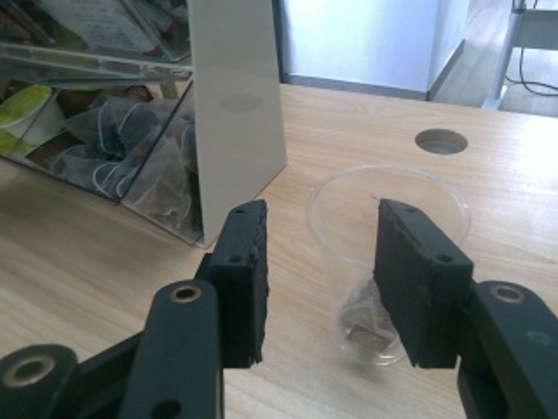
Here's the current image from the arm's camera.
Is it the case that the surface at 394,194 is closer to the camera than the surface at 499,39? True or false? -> true
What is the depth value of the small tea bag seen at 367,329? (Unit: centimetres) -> 18.8
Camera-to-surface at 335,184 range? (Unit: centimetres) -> 19.0
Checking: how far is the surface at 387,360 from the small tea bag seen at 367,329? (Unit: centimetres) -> 3.7
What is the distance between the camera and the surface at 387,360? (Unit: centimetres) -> 21.0
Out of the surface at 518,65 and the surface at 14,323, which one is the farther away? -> surface at 518,65
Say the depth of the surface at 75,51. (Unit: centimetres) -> 27.7
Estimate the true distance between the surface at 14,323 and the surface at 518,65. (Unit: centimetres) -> 235.3
